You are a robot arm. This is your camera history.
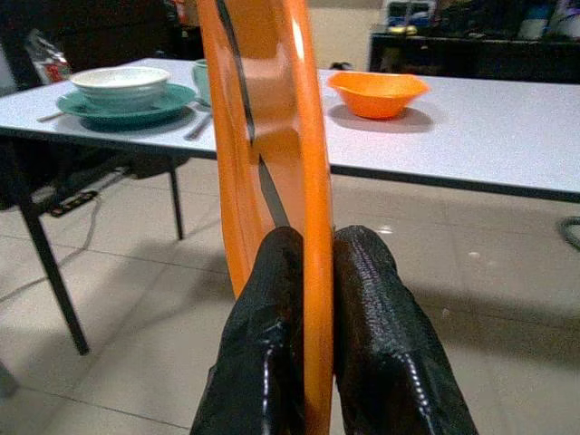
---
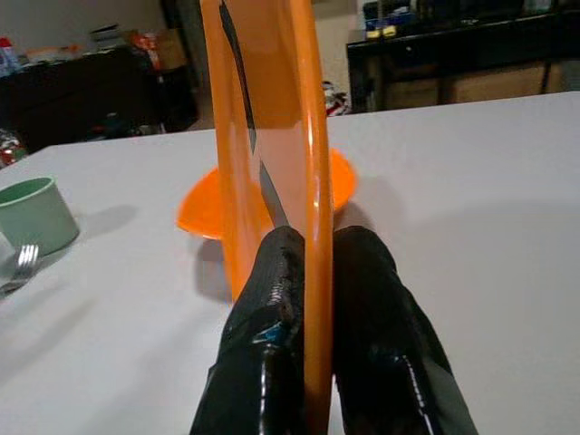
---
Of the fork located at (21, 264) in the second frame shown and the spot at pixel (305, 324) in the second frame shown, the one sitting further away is the fork located at (21, 264) in the second frame shown.
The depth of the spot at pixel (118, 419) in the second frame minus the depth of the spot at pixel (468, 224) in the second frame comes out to -0.117 m.
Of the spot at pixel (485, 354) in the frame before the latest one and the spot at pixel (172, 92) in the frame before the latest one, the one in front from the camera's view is the spot at pixel (172, 92) in the frame before the latest one.
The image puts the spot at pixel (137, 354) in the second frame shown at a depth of 0.289 m.
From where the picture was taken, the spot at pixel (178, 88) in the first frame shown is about 0.678 m away.
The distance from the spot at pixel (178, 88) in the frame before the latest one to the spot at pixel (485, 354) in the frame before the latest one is 1.024 m.
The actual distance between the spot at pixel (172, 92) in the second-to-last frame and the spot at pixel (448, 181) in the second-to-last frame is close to 0.496 m.
